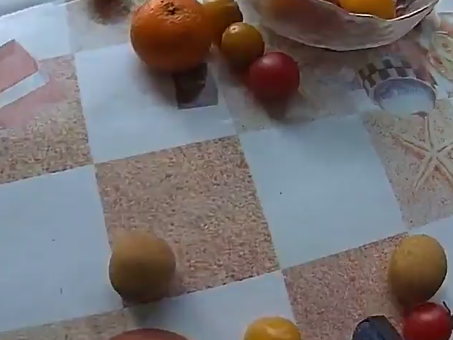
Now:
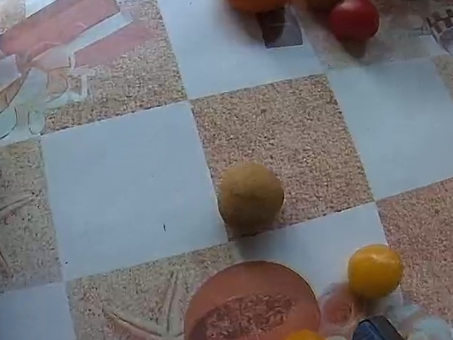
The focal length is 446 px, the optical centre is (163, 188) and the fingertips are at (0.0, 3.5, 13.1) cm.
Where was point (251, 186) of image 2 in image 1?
[139, 257]
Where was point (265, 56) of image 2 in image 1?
[176, 118]
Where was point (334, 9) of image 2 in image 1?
[252, 66]
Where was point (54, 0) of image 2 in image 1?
out of view
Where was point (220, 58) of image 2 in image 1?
[130, 120]
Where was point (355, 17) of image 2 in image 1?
[273, 74]
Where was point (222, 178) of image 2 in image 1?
[116, 245]
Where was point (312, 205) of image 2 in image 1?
[212, 273]
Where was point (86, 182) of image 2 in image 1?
out of view
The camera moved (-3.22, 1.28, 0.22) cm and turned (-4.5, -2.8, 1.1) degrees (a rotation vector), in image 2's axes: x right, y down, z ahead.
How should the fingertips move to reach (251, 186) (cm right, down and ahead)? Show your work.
In image 1: (139, 257)
Lens distortion: small
Corrected for the turn = (139, 257) rotated by (4.5, 2.8, -1.1) degrees = (162, 222)
Parallax in x = 162 - 251 = -89 px
Pixels from centre = 162 - 163 = -1 px
Depth = (focal length · move right - pixels from centre · move ahead) / parallax = (446 · (-3.22) - (-1) · 0.22) / (-89) = (-1436.12 - (-0.22)) / (-89) = -1435.9 / (-89) = 16.1 cm
Right of the camera = (x - centre x) · depth / focal length = (251 - 163) · 16.1 / 446 = 3.2 cm
Down from the camera = (y - centre y) · depth / focal length = (186 - 188) · 16.1 / 446 = -0.1 cm
Offset = (right, down, depth) - fingertips = (3.2, -0.1, 16.1) - (0.0, 3.5, 13.1) = (3.2, -3.6, 3.0) cm
Between the fingers? no
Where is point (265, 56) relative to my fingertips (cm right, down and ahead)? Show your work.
In image 1: (176, 118)
Lens distortion: too large to triangulate
Depth by eye ≈ 19.6 cm
Right of the camera ≈ 4.7 cm
Down from the camera ≈ -6.1 cm
Offset = (right, down, depth) - fingertips = (4.7, -6.1, 19.6) - (0.0, 3.5, 13.1) = (4.7, -9.6, 6.5) cm
Between the fingers? no
